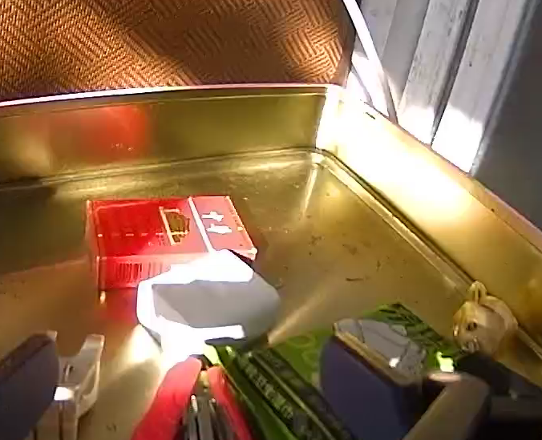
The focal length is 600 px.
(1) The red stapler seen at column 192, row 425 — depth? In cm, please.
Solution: 22.5
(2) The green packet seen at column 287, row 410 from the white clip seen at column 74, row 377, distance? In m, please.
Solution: 0.094
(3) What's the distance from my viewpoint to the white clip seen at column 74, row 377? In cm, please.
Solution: 24.5
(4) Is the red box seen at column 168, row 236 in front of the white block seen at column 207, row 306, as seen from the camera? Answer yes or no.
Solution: no
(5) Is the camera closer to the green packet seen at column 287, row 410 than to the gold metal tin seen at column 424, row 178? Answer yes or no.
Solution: yes
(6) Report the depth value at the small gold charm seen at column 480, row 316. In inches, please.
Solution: 12.2
